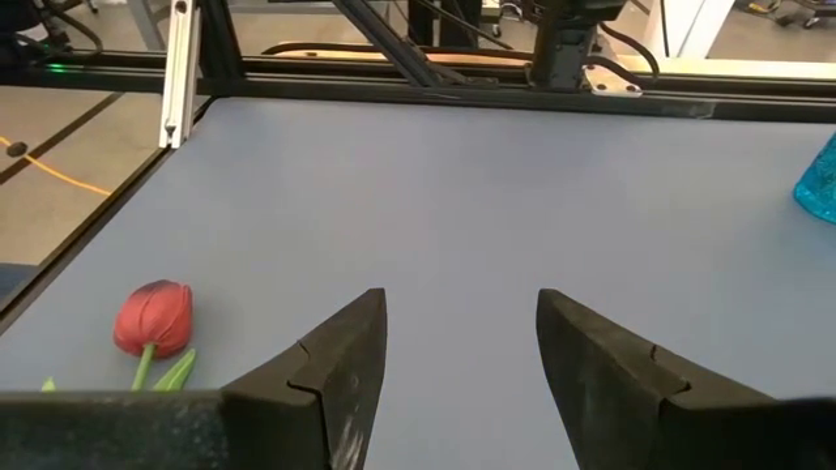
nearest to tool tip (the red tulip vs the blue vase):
The red tulip
